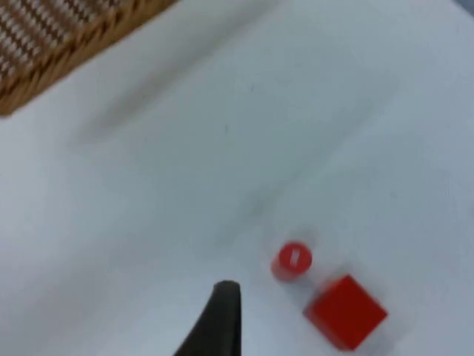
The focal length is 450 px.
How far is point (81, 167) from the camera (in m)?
0.471
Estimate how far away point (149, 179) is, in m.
0.469
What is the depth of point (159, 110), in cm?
49.5
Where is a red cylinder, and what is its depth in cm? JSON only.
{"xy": [293, 259], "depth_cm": 39.2}
